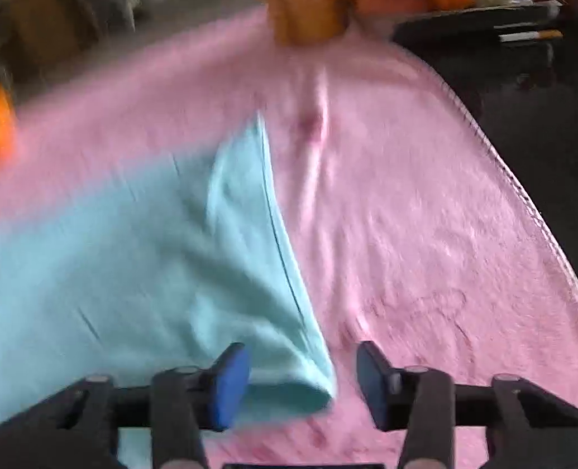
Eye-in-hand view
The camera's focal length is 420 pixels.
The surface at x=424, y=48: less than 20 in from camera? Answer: Yes
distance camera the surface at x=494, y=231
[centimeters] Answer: Approximately 22.9 cm
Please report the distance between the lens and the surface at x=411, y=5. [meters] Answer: Approximately 0.353 m
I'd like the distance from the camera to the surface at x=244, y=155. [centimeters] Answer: Approximately 30.5 cm
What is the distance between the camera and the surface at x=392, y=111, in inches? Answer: Approximately 12.8 in
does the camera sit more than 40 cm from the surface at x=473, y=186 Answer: No
